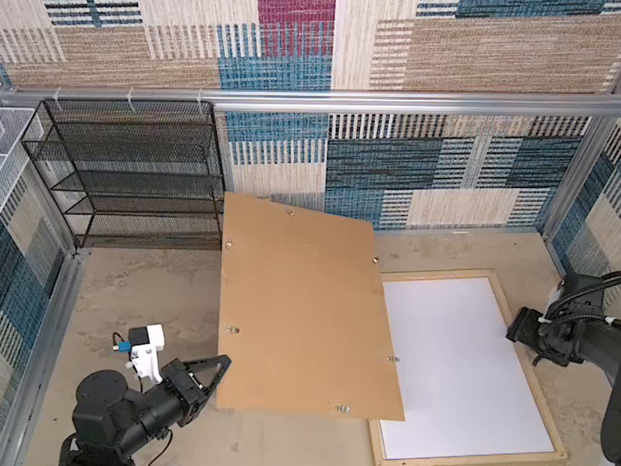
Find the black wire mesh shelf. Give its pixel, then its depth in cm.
(102, 156), 108.3 cm
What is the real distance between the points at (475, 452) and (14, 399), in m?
0.899
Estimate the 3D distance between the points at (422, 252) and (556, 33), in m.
0.509
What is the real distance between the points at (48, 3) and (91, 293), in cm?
57.8
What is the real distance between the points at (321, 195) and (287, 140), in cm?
17.1
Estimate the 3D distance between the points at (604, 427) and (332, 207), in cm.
79.5
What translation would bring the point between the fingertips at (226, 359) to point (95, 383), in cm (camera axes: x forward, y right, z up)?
-15.8, -13.2, -0.4
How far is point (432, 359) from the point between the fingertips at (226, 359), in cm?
46.1
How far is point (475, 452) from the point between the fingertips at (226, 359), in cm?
48.1
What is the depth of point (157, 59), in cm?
92.0
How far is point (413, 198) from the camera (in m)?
1.210
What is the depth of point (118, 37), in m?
0.884
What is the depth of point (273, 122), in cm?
104.4
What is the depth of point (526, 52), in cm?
92.9
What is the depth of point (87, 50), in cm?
90.0
